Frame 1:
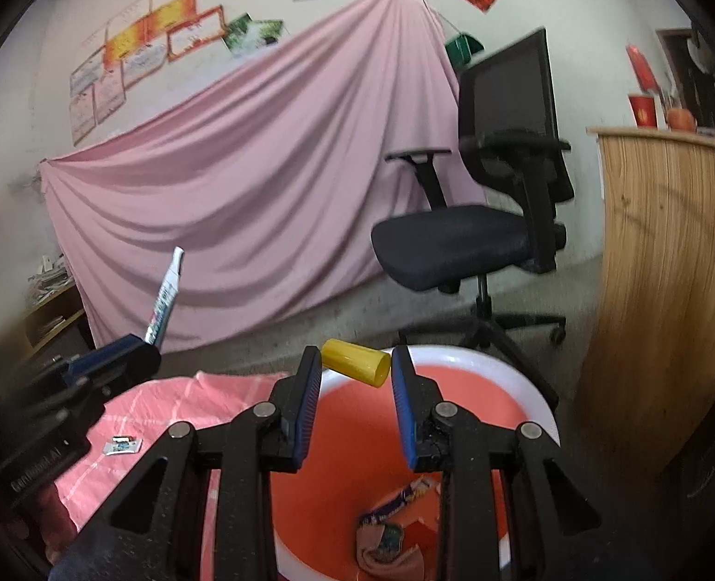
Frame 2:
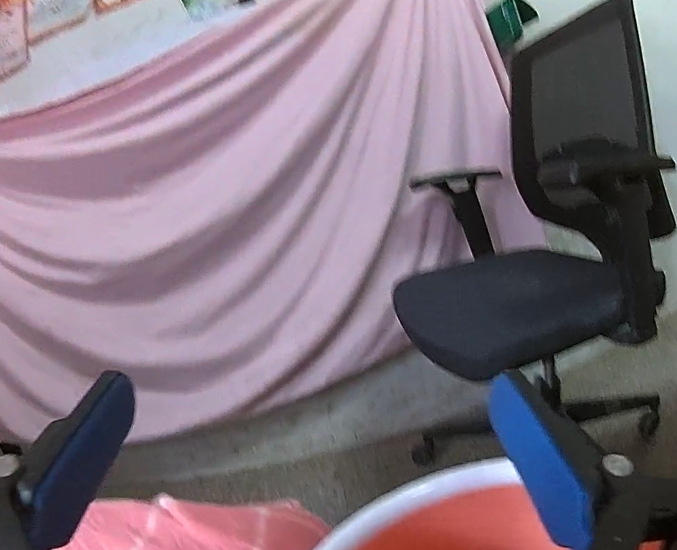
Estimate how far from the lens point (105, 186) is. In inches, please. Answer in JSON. {"value_in": 36.9}
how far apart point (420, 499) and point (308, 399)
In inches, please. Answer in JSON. {"value_in": 33.7}
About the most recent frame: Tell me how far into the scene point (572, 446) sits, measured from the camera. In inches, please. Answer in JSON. {"value_in": 3.1}
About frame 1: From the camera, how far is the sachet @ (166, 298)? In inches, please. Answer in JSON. {"value_in": 4.8}
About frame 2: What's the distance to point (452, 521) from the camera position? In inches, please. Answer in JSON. {"value_in": 12.0}
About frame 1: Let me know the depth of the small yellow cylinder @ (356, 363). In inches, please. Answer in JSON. {"value_in": 4.6}
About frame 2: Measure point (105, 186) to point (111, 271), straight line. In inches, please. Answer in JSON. {"value_in": 8.8}
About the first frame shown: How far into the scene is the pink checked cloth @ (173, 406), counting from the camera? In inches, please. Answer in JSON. {"value_in": 11.8}
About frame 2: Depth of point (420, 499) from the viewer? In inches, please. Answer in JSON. {"value_in": 12.3}
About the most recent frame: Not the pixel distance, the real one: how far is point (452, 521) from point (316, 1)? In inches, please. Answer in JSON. {"value_in": 44.4}
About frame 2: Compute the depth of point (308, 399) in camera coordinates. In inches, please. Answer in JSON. {"value_in": 44.9}
